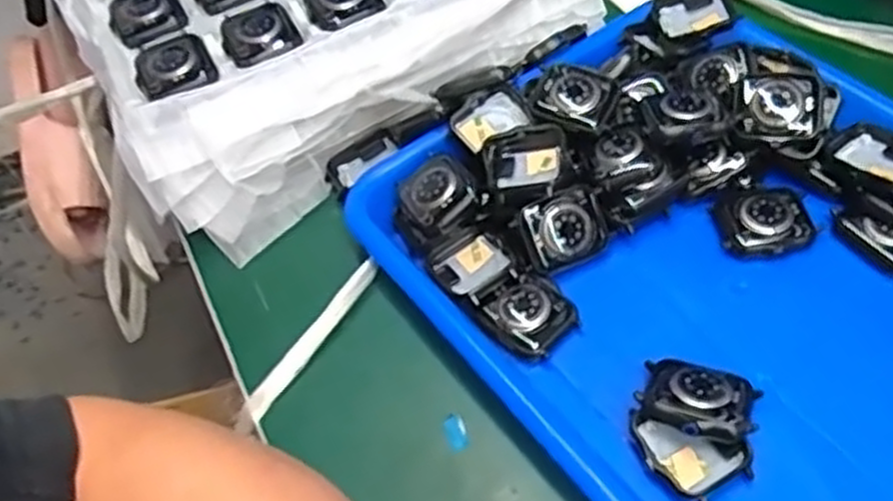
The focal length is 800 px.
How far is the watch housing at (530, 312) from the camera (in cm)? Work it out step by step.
Opposite edges: (497, 283), (556, 345)
True size ≈ 4.0 cm
Apparent size = √((556 − 497)² + (345 − 283)²) = 86 px
Depth = focal length × true size ÷ apparent size = 800 × 4.0 ÷ 86 = 37.2 cm
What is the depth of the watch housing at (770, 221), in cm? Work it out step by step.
Opposite edges: (713, 221), (812, 221)
True size ≈ 4.9 cm
Apparent size = 812 − 713 = 99 px
Depth = focal length × true size ÷ apparent size = 800 × 4.9 ÷ 99 = 39.6 cm
